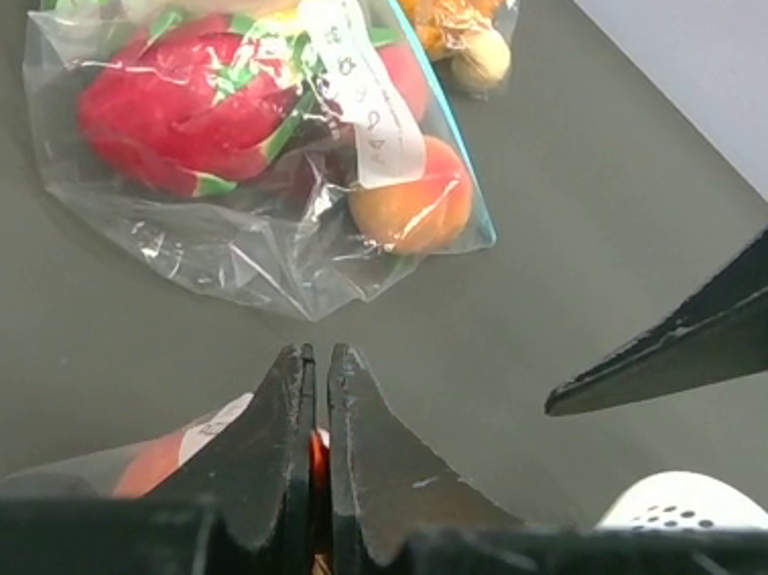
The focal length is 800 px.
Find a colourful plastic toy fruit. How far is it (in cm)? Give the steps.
Position in the image: (192, 110)
Edge pixels: (128, 176), (271, 32)
Apparent span = sqrt((271 - 128)^2 + (176 - 32)^2) = 203 px
Real span: about 10.9 cm
Depth = focal length * real span / apparent span = 800 * 10.9 / 203 = 43.0 cm
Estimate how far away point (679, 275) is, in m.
0.618
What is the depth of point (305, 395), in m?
0.118
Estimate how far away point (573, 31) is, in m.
0.740
